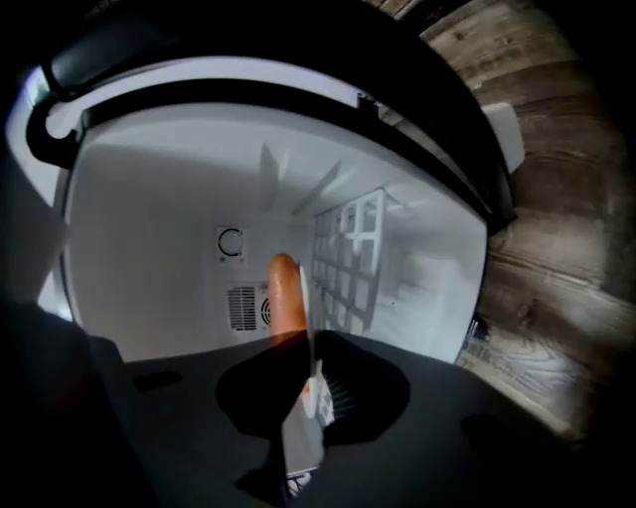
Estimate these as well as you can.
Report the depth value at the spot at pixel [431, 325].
22.9 cm
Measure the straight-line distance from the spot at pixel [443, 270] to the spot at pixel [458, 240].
5.8 cm
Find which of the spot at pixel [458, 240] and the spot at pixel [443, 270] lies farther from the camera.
the spot at pixel [443, 270]
